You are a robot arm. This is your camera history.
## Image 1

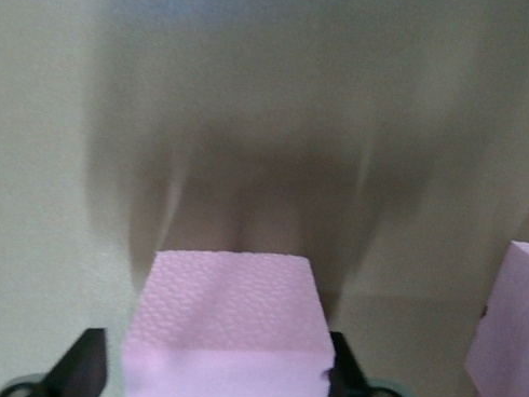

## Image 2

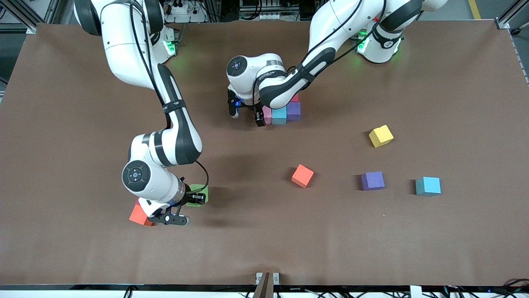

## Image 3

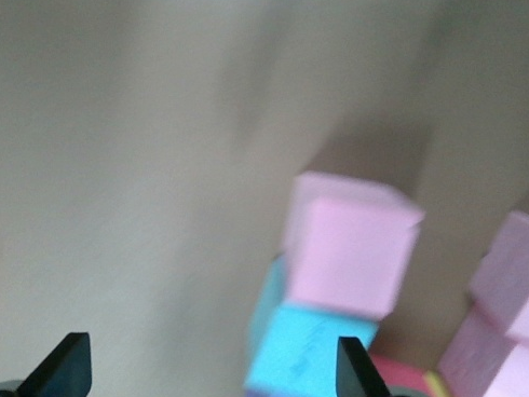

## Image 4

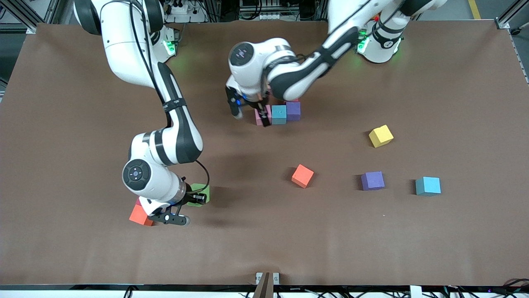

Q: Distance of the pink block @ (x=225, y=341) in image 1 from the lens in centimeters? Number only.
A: 11.6
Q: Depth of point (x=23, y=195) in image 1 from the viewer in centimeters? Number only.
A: 15.6
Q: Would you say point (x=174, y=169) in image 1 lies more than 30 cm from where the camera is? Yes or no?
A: No.
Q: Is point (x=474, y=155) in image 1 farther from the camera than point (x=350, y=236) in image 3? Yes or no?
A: No.
